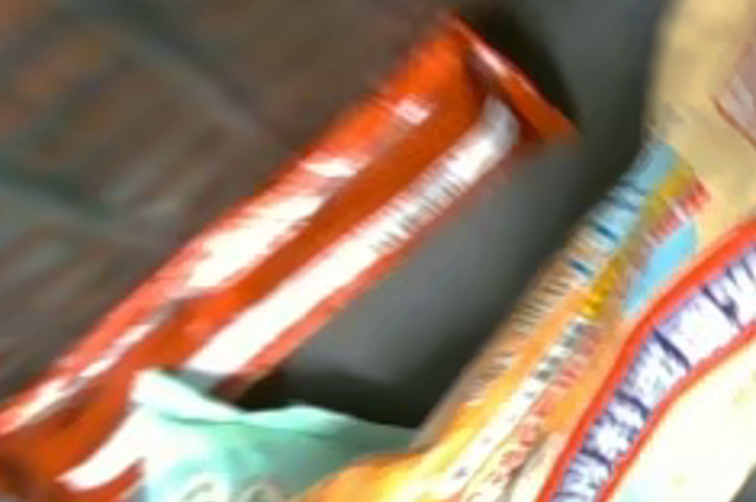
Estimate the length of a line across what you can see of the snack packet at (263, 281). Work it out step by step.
Real size ≈ 17.0 cm
Edge pixels: (12, 498), (514, 65)
Size in the image = √((514 − 12)² + (498 − 65)²) = 663 px
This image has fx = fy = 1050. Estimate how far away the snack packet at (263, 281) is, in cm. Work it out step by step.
Distance from the camera = focal length × real size ÷ size in the image = 1050 × 17.0 ÷ 663 = 26.9 cm
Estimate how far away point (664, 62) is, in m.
0.210
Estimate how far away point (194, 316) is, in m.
0.265
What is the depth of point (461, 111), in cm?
26.7
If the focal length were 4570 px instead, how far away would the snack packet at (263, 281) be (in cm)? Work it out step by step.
Distance from the camera = focal length × real size ÷ size in the image = 4570 × 17.0 ÷ 663 = 117.2 cm
